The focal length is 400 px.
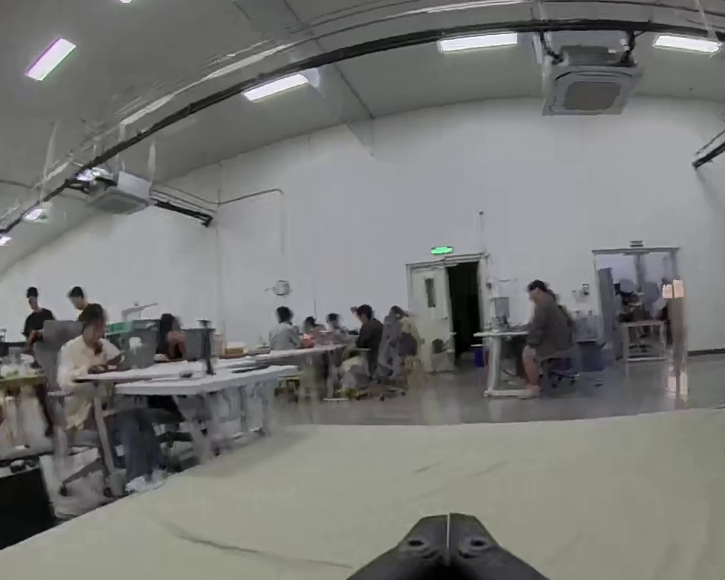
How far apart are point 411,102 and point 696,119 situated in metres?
5.782

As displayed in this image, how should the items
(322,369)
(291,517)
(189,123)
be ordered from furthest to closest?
(189,123), (322,369), (291,517)

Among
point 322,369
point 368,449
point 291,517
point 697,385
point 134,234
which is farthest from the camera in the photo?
point 134,234

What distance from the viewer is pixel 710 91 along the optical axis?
514.3 centimetres

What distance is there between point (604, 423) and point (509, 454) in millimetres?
415

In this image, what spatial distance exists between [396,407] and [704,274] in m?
6.137

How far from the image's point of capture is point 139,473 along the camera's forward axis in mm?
1955

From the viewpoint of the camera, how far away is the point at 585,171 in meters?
6.376

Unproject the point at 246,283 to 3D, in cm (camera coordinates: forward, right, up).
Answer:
(862.4, -256.1, 18.5)

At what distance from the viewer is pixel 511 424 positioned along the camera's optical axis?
1.237 meters

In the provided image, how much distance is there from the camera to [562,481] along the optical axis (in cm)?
69.5

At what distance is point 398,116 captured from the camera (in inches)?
305.07

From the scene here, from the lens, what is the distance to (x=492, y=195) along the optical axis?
6.952 meters

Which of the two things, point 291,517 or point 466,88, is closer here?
point 291,517

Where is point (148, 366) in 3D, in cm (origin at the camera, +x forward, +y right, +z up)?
(208.0, -124.7, -39.0)

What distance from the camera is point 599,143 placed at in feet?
20.704

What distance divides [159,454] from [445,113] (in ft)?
24.551

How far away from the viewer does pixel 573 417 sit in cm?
295.0

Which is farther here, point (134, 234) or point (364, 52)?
point (134, 234)

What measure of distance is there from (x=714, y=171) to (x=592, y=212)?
287.6 centimetres

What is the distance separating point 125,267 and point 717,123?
14.470 metres

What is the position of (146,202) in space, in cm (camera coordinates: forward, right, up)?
(603.0, -362.0, 151.2)

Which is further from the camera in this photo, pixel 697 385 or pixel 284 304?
pixel 284 304
